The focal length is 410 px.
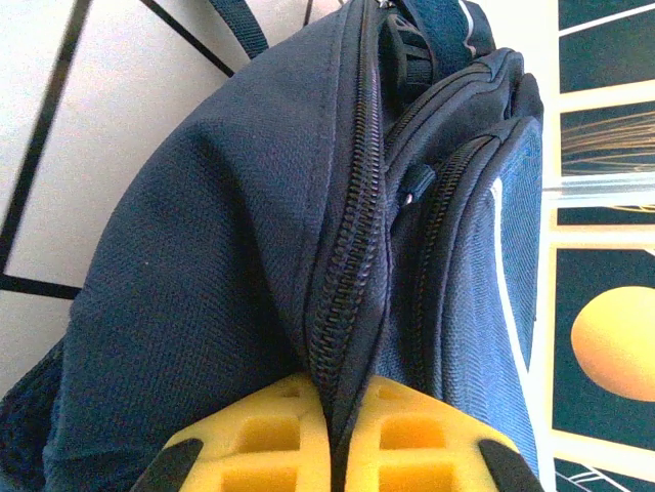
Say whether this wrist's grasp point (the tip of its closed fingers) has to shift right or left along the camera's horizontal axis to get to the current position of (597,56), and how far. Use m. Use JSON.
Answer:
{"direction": "right", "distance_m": 0.296}

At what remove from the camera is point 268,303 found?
0.266 ft

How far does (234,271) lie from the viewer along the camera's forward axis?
3.16 inches

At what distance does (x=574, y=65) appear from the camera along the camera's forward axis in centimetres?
45.5

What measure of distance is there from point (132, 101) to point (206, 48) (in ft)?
0.140

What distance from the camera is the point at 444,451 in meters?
0.061

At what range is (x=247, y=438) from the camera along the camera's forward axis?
2.71 inches

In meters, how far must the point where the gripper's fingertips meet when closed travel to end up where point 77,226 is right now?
0.088

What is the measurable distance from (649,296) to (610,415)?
200mm

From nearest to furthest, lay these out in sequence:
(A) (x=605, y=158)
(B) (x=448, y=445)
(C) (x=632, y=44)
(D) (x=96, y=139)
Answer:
1. (B) (x=448, y=445)
2. (D) (x=96, y=139)
3. (C) (x=632, y=44)
4. (A) (x=605, y=158)

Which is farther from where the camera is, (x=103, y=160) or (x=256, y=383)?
(x=103, y=160)

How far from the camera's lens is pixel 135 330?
0.253 feet

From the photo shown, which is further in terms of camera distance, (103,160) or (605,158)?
(605,158)

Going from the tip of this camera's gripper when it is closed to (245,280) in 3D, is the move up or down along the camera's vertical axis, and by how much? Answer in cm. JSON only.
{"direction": "up", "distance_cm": 2.8}

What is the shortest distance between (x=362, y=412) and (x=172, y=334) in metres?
0.039

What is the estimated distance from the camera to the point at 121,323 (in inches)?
3.04

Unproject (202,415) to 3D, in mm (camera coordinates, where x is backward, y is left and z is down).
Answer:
(-77, 24, 32)

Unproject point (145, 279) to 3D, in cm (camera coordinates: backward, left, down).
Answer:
(-7.9, 3.5, 0.6)

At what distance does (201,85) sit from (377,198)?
0.114 meters

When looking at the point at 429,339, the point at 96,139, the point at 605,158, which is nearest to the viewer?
the point at 429,339

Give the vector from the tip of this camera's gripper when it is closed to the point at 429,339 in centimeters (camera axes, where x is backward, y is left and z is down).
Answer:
(-0.1, -2.3, -1.3)

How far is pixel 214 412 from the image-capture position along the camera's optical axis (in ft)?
0.253

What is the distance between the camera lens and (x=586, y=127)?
0.565 meters

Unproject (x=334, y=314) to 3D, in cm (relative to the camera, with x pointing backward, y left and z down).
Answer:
(-7.1, -0.2, 1.1)

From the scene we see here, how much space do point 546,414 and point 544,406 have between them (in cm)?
1.3
